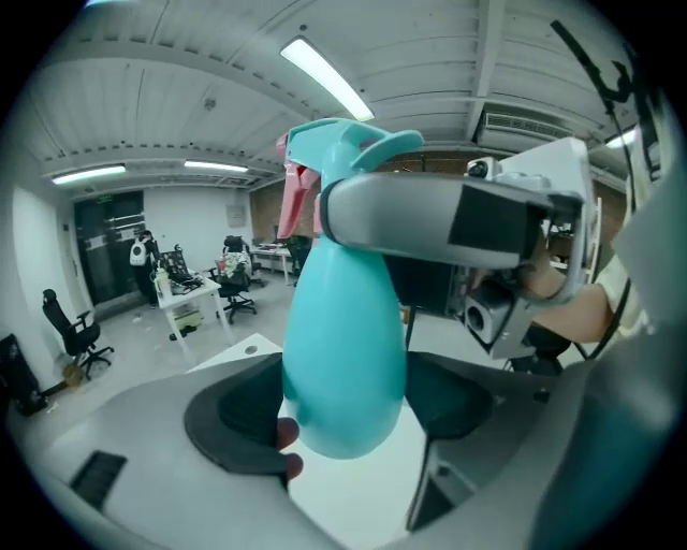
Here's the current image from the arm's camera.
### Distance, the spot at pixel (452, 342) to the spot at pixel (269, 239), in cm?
492.6 centimetres

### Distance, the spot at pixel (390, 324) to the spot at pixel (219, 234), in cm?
564.6 centimetres

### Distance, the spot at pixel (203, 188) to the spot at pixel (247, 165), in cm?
187.1 centimetres

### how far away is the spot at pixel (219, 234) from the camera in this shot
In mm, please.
Its depth is about 4138 millimetres.

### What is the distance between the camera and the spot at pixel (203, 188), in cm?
That's 341.8 centimetres.

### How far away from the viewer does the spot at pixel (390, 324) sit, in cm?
Its depth is about 6.7 centimetres.

